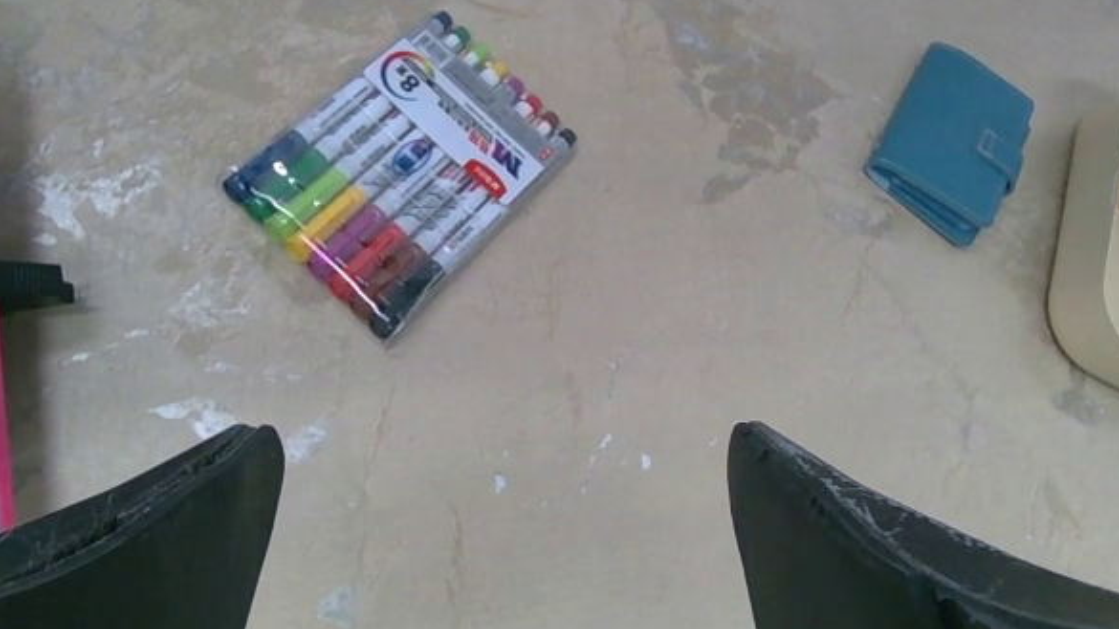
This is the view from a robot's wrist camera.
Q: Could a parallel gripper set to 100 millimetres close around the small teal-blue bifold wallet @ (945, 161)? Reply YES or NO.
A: YES
